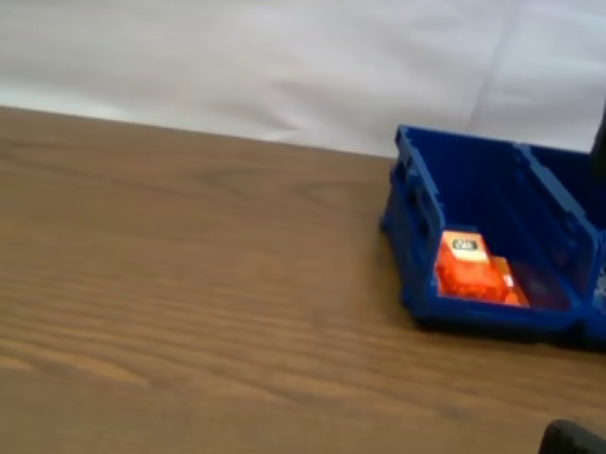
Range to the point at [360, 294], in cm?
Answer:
Its depth is about 42.1 cm.
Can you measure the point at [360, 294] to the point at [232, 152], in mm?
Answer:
Best guess: 233 mm.
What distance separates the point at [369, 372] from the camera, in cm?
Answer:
35.4 cm from the camera.
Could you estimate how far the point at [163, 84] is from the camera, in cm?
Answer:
57.7 cm or so.
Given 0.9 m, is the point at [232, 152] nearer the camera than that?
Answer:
yes
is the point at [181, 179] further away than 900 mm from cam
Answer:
no
